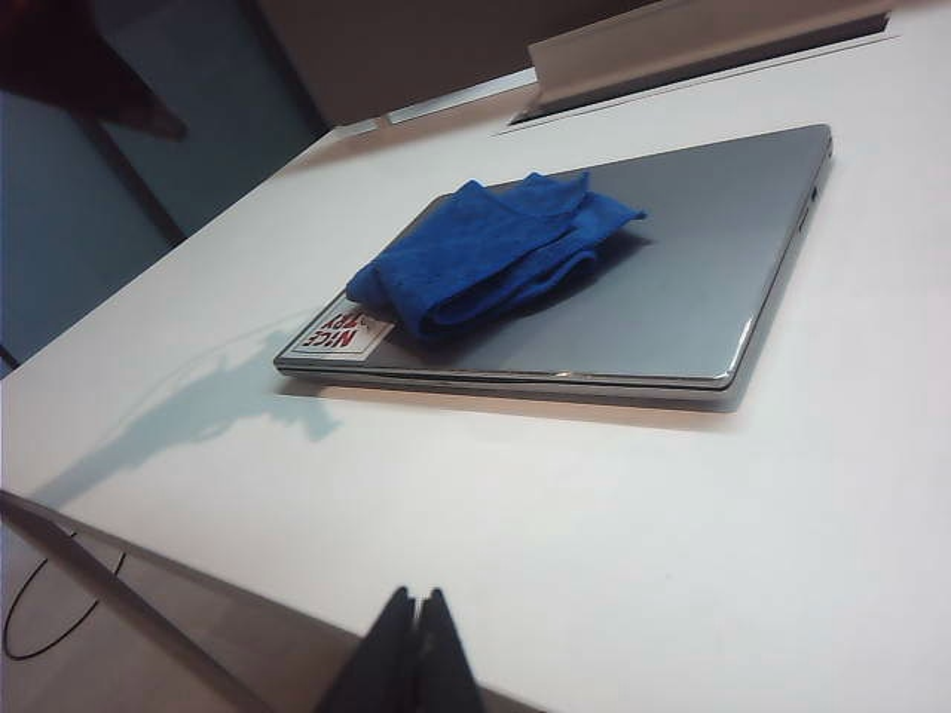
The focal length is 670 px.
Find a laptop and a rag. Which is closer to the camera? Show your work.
Laptop: pixel (699, 284), depth ≈ 33.0 cm
Rag: pixel (491, 253), depth ≈ 38.8 cm
Compare the depths: 33.0 < 38.8
Closer to the camera: laptop
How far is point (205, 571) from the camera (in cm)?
34.3
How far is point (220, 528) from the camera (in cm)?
37.0
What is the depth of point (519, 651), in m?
0.235
